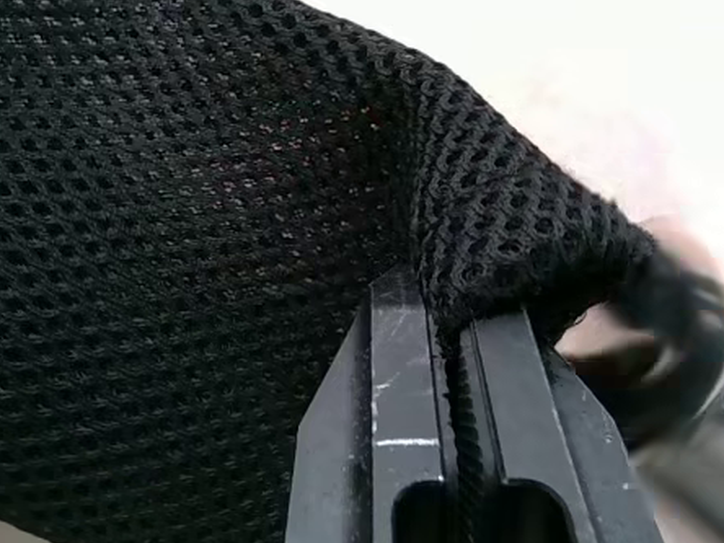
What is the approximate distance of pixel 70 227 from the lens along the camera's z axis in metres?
0.090

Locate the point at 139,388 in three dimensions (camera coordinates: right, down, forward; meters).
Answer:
(-0.031, 0.016, 0.090)

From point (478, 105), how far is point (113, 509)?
0.240ft

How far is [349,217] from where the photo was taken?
0.335 ft

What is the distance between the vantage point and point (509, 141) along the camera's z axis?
0.080 metres

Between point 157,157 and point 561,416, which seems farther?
point 157,157

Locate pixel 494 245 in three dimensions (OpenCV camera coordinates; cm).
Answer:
(1.5, -0.3, 7.0)

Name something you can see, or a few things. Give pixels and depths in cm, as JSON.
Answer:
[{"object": "black drawstring pouch", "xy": [137, 250], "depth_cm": 9.3}]

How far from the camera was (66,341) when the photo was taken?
0.088 metres

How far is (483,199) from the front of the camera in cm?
7.5

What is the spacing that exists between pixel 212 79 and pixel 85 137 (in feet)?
0.069

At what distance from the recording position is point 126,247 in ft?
0.304

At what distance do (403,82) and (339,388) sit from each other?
0.052m

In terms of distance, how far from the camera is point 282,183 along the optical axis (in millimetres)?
100

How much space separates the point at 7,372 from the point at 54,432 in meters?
0.010

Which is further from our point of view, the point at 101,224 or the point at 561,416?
the point at 101,224

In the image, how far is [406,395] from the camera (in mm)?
63
